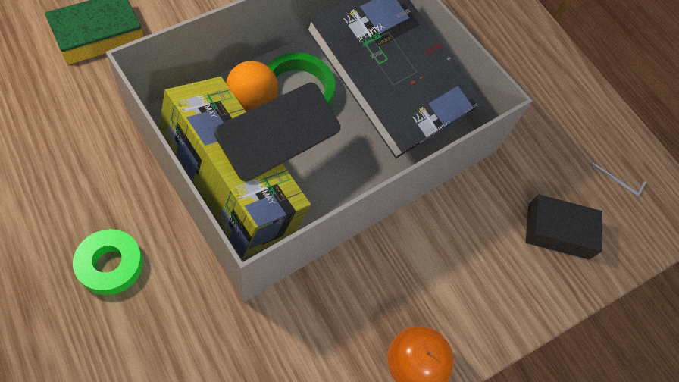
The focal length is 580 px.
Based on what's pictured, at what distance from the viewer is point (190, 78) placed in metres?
0.77

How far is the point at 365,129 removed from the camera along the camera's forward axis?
2.573 feet

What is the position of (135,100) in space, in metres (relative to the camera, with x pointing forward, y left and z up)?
(0.628, 0.223, 0.099)

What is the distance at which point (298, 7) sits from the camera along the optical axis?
78.1cm

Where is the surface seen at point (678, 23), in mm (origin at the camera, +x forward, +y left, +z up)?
(2200, -1296, 641)

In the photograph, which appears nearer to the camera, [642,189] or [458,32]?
[458,32]

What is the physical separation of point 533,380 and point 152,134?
126.3 centimetres

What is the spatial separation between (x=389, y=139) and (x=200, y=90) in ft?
0.77

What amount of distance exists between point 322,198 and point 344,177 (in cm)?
4.3

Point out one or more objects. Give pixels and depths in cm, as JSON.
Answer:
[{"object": "phone", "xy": [276, 131], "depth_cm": 65.7}, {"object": "sponge", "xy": [93, 28], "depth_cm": 76.7}, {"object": "hex key", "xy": [620, 182], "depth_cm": 79.7}]

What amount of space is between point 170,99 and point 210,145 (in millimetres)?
76

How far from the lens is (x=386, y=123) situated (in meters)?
0.67

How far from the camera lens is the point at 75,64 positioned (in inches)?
30.57

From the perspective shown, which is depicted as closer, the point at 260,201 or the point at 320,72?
the point at 260,201

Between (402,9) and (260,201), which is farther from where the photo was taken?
(402,9)

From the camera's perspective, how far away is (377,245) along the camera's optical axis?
71.4 cm

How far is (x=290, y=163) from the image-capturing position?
0.75m

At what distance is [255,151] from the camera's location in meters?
0.64
